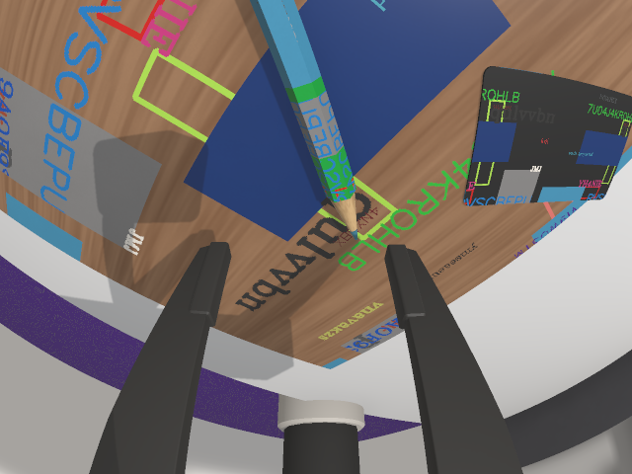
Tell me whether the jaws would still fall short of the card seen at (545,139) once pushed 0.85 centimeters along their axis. yes
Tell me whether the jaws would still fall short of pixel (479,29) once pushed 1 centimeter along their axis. yes
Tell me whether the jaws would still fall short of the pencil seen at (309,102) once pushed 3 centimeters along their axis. no
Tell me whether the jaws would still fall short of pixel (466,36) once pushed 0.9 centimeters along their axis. yes
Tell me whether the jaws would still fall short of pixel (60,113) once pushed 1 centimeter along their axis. yes
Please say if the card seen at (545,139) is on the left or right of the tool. right
